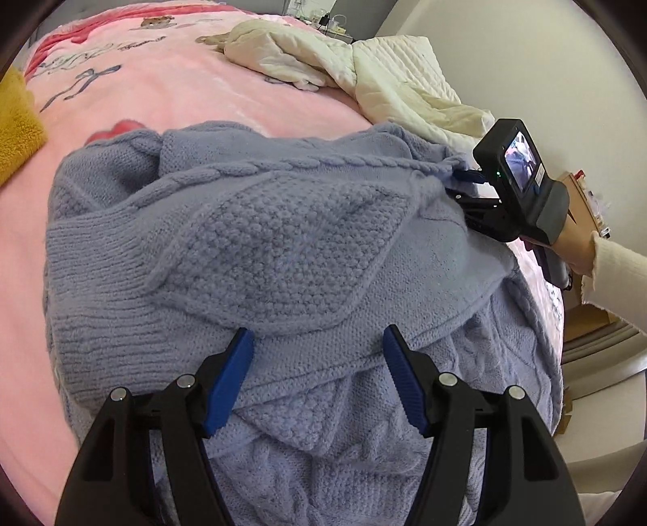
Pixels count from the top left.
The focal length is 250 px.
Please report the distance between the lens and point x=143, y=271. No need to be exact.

~9 cm

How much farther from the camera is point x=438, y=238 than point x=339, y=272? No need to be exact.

~6 cm

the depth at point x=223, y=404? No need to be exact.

~7 cm

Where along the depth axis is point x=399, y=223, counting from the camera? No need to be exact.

~14 cm

